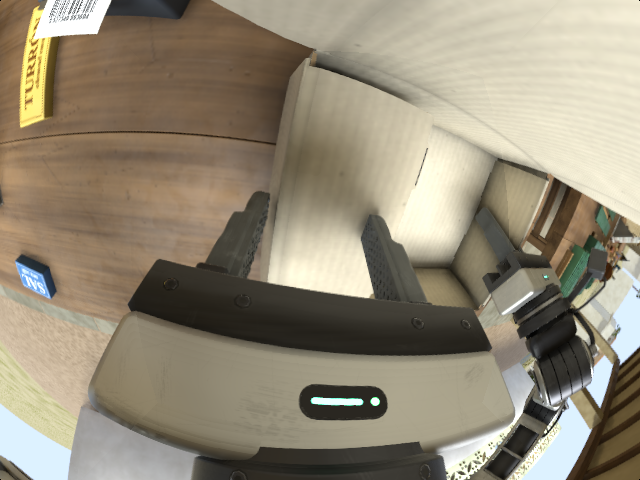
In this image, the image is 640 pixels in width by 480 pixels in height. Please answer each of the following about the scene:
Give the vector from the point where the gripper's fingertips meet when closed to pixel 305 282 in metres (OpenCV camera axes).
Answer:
(-0.009, 0.045, 0.015)

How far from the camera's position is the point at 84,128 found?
0.132m

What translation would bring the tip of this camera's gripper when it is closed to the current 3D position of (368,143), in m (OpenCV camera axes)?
(0.029, -0.040, -0.024)

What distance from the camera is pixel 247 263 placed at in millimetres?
97

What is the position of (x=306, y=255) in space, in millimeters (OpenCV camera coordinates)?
(-9, 10, 155)

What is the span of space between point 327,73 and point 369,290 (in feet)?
0.532

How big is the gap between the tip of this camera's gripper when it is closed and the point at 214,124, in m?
0.121

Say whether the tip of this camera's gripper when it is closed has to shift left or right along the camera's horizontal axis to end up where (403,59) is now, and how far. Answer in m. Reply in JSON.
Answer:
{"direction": "right", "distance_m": 0.038}

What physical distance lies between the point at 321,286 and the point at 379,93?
13.4cm

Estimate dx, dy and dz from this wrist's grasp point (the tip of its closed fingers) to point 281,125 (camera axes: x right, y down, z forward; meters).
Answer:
(-0.027, -0.071, 0.013)

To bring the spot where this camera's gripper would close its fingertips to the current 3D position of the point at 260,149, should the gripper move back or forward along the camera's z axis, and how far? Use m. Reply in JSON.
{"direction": "forward", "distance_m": 0.041}

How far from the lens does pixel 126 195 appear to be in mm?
179

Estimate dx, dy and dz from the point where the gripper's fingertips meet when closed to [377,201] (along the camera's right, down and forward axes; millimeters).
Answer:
(39, -10, -1)

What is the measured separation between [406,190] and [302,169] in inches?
2.92

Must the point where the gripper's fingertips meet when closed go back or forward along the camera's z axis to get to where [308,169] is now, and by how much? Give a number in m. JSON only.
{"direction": "back", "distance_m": 0.027}

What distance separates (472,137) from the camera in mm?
191

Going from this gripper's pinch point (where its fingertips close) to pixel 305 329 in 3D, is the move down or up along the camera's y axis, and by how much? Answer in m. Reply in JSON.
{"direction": "down", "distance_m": 0.037}

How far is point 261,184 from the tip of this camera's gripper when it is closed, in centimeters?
8.4

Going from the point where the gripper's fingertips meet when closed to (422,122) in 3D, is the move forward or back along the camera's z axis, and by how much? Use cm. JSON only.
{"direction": "back", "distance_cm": 2.2}

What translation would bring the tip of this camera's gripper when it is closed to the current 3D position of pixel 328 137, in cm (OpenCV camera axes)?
(0.6, -3.9, -3.3)
